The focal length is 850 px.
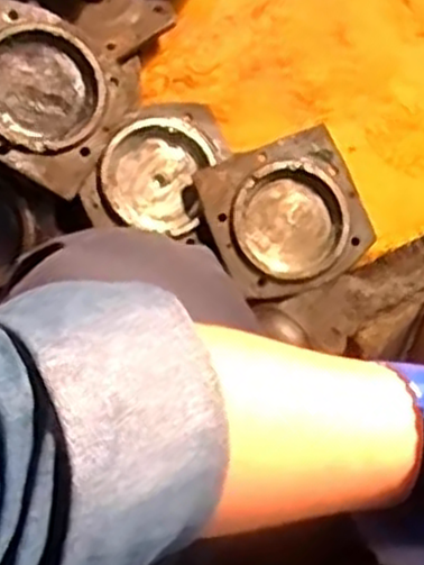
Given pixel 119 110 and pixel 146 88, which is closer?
pixel 119 110

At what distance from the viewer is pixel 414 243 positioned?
2.838 ft

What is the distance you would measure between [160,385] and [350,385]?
8.4 cm

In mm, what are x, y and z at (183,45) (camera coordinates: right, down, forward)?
(-32, -272, 979)

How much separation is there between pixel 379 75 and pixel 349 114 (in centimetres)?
5.7

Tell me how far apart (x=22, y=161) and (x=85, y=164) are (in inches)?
2.33

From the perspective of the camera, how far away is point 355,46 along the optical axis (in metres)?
0.946

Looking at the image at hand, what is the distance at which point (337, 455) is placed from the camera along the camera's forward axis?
0.314 meters

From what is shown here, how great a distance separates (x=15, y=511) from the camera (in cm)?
26.2

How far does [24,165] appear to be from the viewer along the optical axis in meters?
0.834

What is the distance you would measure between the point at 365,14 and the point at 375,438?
74.3cm

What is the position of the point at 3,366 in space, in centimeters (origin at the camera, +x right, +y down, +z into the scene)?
(-6.5, 2.6, 27.2)

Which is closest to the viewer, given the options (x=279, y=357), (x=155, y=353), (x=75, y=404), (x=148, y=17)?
(x=75, y=404)

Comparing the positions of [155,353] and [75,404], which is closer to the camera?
[75,404]

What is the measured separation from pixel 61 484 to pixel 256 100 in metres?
0.725

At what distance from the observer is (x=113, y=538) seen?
27.2 cm

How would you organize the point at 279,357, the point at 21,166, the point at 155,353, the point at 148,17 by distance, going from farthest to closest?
1. the point at 148,17
2. the point at 21,166
3. the point at 279,357
4. the point at 155,353

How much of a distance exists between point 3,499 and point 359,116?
74.2 cm

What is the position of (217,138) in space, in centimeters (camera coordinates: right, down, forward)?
(0.6, -15.0, 88.4)

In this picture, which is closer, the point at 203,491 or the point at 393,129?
the point at 203,491

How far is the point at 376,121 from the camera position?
92.0cm

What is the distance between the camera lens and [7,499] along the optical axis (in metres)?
0.261

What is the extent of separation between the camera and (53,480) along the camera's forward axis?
0.262 metres
